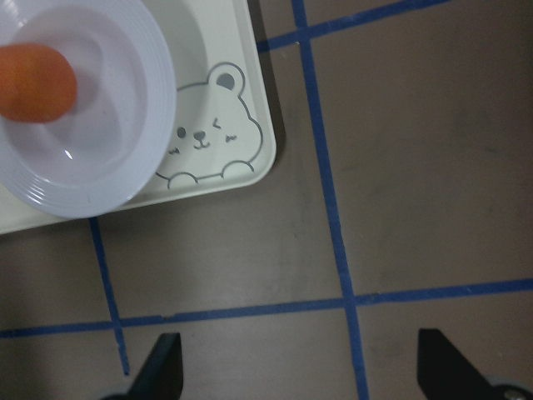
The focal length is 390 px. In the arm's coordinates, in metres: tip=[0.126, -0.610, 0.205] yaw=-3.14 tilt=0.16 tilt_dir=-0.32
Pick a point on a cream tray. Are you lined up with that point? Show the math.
Cream tray: at (233, 99)
Where the gripper would land: (315, 248)
Gap right in the picture ≈ -0.072 m
Gap up in the picture ≈ 0.138 m
Picture right, in the arm's axes = (cos(yaw), sin(yaw)) = (cos(-3.14), sin(-3.14)) = (-1.000, -0.002)
Picture up, in the arm's axes = (-sin(yaw), cos(yaw)) = (0.002, -1.000)
Move = gap right · picture right + gap up · picture up = -0.072 · (-1.000, -0.002) + 0.138 · (0.002, -1.000) = (0.072, -0.138) m
Goal = tip + move = (0.126, -0.610) + (0.072, -0.138) = (0.198, -0.748) m
Distance to move = √(0.072² + (-0.138)²) = 0.156 m
Lined up (within 0.02 m)? 0.156 ≥ 0.02, so no
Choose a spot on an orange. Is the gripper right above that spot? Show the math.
Orange: at (34, 84)
Where the gripper would land: (315, 248)
Gap right in the picture ≈ -0.228 m
Gap up in the picture ≈ 0.149 m
Picture right, in the arm's axes = (cos(yaw), sin(yaw)) = (cos(-3.14), sin(-3.14)) = (-1.000, -0.002)
Picture up, in the arm's axes = (-sin(yaw), cos(yaw)) = (0.002, -1.000)
Move = gap right · picture right + gap up · picture up = -0.228 · (-1.000, -0.002) + 0.149 · (0.002, -1.000) = (0.228, -0.149) m
Goal = tip + move = (0.126, -0.610) + (0.228, -0.149) = (0.354, -0.759) m
Distance to move = √(0.228² + (-0.149)²) = 0.272 m
Lined up (within 0.02 m)? 0.272 ≥ 0.02, so no
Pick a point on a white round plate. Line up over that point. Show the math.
White round plate: at (117, 150)
Where the gripper would land: (315, 248)
Gap right in the picture ≈ -0.187 m
Gap up in the picture ≈ 0.096 m
Picture right, in the arm's axes = (cos(yaw), sin(yaw)) = (cos(-3.14), sin(-3.14)) = (-1.000, -0.002)
Picture up, in the arm's axes = (-sin(yaw), cos(yaw)) = (0.002, -1.000)
Move = gap right · picture right + gap up · picture up = -0.187 · (-1.000, -0.002) + 0.096 · (0.002, -1.000) = (0.187, -0.096) m
Goal = tip + move = (0.126, -0.610) + (0.187, -0.096) = (0.313, -0.706) m
Distance to move = √(0.187² + (-0.096)²) = 0.210 m
Lined up already (within 0.02 m)? 0.210 ≥ 0.02, so no
